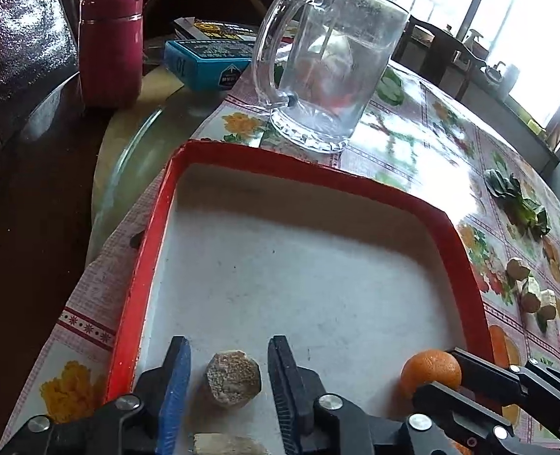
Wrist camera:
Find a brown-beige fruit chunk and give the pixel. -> (233, 378)
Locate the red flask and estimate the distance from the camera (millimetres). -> (110, 47), 226 millimetres
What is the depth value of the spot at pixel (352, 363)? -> Approximately 145 millimetres.
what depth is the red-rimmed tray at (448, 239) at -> Approximately 211 millimetres.
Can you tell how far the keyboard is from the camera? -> Can't see any keyboard.
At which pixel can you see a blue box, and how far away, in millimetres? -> (209, 62), 262 millimetres
